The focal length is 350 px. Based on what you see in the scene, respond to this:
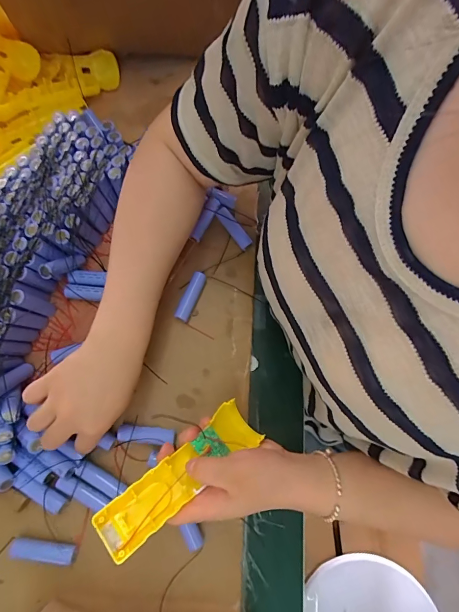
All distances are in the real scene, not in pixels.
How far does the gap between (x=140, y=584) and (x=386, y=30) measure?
51.9 cm

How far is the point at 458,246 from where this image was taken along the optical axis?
0.634 feet

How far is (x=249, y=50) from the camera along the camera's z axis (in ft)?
0.832

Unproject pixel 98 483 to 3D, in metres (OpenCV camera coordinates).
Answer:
(-0.145, 0.197, 0.389)

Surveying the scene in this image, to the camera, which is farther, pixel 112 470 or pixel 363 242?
pixel 112 470

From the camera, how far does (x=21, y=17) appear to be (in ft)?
1.621

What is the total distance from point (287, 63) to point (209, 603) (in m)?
0.504

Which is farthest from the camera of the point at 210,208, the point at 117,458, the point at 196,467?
the point at 210,208

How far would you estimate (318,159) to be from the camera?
0.250 meters

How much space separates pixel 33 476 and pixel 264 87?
0.438 m

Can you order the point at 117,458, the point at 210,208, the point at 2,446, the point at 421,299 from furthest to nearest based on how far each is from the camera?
the point at 210,208
the point at 117,458
the point at 2,446
the point at 421,299

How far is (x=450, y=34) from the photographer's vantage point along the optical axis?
0.174 m

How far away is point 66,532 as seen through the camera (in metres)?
0.393

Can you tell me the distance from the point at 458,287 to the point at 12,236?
441 millimetres

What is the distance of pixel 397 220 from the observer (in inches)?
8.30

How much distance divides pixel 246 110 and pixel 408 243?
0.548 feet

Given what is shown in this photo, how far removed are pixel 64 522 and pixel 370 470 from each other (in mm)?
337

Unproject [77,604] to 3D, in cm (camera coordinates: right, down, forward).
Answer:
(-15.8, 31.0, 36.6)

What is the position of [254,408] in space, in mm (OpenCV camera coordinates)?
(31, 128, 438)

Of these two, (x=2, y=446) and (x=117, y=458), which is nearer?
(x=2, y=446)

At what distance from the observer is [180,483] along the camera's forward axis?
316mm

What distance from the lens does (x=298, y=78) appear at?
23.7cm

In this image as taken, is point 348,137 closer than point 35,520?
Yes
